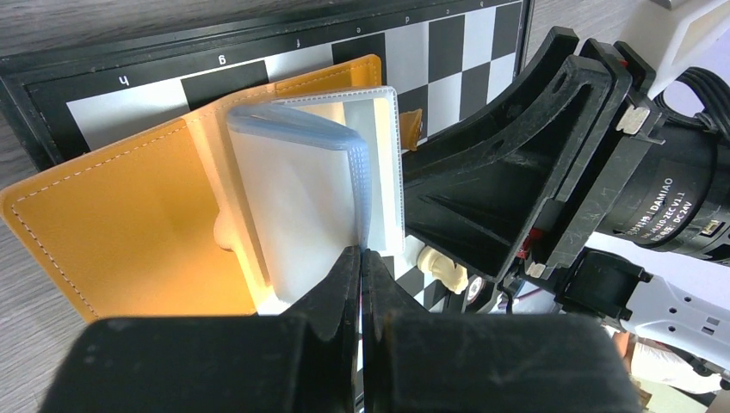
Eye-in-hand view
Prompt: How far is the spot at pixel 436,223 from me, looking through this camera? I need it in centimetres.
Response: 19.0

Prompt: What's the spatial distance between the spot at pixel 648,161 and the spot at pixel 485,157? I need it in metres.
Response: 0.062

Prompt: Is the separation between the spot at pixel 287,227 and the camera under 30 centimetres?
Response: Yes.

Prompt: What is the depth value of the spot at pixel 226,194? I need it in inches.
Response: 6.1

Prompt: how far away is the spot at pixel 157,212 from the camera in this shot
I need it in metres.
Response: 0.138

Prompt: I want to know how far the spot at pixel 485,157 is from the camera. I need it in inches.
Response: 6.0

